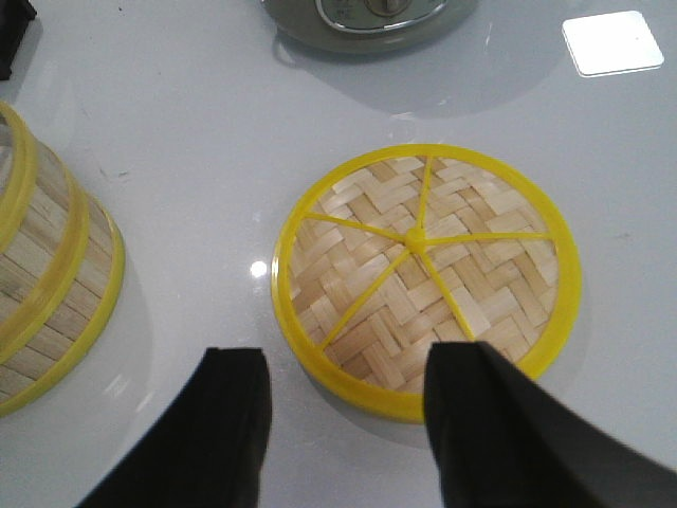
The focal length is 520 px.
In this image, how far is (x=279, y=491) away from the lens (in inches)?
13.16

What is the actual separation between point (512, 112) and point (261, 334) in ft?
0.96

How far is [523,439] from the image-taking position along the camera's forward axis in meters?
0.08

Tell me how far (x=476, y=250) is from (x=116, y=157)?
0.36 m

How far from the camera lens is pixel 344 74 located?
0.53 m

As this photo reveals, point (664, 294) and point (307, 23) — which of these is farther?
point (307, 23)

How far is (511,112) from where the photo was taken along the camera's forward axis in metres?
0.47

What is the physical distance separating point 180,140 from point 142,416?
263 millimetres

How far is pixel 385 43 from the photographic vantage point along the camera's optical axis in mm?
491

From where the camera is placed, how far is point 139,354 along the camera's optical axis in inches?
15.66

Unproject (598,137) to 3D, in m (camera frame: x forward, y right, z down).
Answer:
(0.440, 0.221, -0.088)

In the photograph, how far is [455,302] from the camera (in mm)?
346

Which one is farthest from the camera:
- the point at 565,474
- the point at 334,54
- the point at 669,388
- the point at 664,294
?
the point at 334,54

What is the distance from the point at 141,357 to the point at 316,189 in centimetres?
18.8

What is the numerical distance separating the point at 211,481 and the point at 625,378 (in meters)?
0.34

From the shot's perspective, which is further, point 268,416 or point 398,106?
point 398,106

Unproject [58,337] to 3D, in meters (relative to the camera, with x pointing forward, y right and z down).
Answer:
(0.370, -0.194, 0.067)

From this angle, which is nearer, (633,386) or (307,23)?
(633,386)

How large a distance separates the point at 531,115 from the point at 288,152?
220mm

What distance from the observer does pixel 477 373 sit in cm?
9.5

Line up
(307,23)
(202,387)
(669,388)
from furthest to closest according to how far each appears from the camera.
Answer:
(307,23) → (669,388) → (202,387)

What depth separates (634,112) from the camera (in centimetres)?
44.8

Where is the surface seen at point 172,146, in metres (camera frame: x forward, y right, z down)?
(0.508, -0.157, -0.092)
